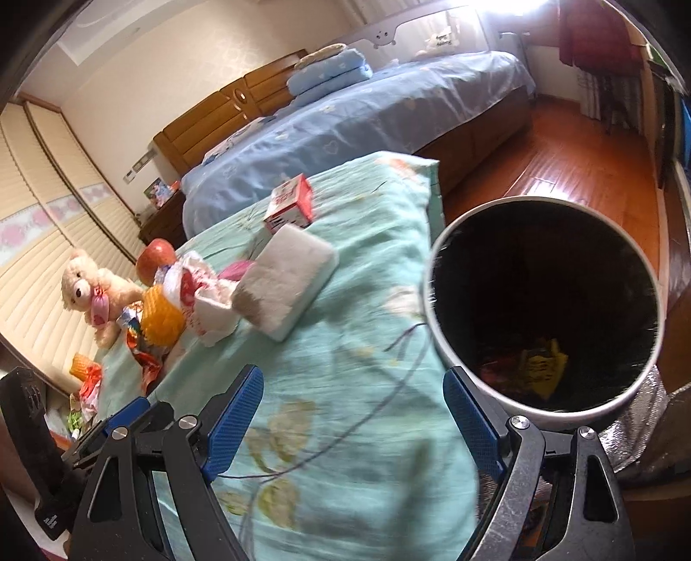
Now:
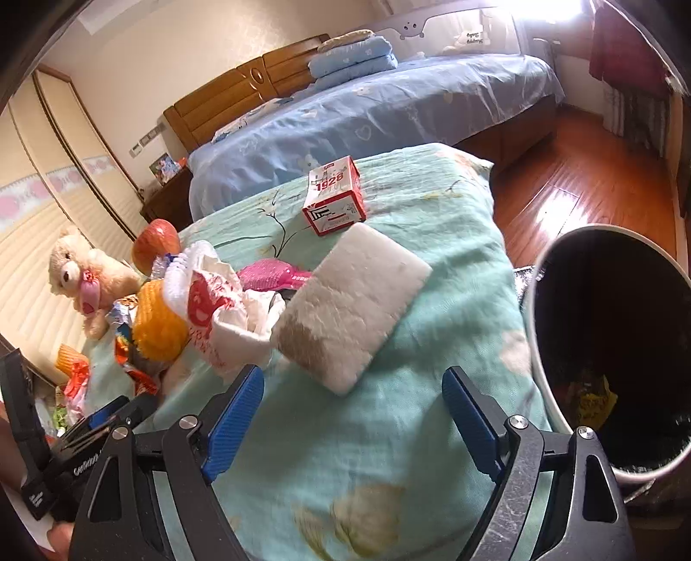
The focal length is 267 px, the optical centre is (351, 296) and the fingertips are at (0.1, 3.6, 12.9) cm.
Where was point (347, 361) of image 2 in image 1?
[275, 313]
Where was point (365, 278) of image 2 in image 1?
[287, 259]
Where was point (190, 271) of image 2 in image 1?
[181, 269]
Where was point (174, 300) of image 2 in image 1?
[171, 294]
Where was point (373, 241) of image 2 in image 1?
[293, 235]
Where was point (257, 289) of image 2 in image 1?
[229, 279]
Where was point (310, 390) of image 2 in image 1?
[261, 342]
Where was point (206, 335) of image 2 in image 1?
[192, 310]
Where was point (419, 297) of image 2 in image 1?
[336, 271]
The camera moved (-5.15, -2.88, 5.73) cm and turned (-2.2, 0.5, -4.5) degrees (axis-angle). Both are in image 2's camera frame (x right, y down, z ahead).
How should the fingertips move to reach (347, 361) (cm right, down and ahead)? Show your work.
Same point in image 1: (275, 313)
Lens distortion: small
With the camera's turn undone = (275, 313) rotated by (2.2, -0.5, 4.5) degrees = (272, 297)
Disparity in x = 272 − 347 = -75 px
Pixels from centre = 272 − 351 = -79 px
Depth = (focal length × move right − pixels from centre × move ahead) ÷ disparity = (267 × (-5.15) − (-79) × 5.73) ÷ (-75) = (-1375.05 − (-452.67)) ÷ (-75) = -922.38 ÷ (-75) = 12.3 cm
Right of the camera = (x − centre x) × depth ÷ focal length = (347 − 351) × 12.3 ÷ 267 = -0.2 cm
Down from the camera = (y − centre y) × depth ÷ focal length = (361 − 296) × 12.3 ÷ 267 = 3.0 cm
Offset = (right, down, depth) − fingertips = (-0.2, 3.0, 12.3) − (0.1, 3.6, 12.9) = (-0.3, -0.6, -0.6) cm
Is that point where the fingertips would close? yes
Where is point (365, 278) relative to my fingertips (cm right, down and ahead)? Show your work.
Same point in image 1: (287, 259)
Lens distortion: small
With the camera's turn undone = (287, 259) rotated by (2.2, -0.5, 4.5) degrees = (288, 243)
Disparity in x = 288 − 365 = -77 px
Pixels from centre = 288 − 351 = -63 px
Depth = (focal length × move right − pixels from centre × move ahead) ÷ disparity = (267 × (-5.15) − (-63) × 5.73) ÷ (-77) = (-1375.05 − (-360.99)) ÷ (-77) = -1014.06 ÷ (-77) = 13.2 cm
Right of the camera = (x − centre x) × depth ÷ focal length = (365 − 351) × 13.2 ÷ 267 = 0.7 cm
Down from the camera = (y − centre y) × depth ÷ focal length = (278 − 296) × 13.2 ÷ 267 = -0.9 cm
Offset = (right, down, depth) − fingertips = (0.7, -0.9, 13.2) − (0.1, 3.6, 12.9) = (0.6, -4.5, 0.3) cm
Is that point where the fingertips would close? no
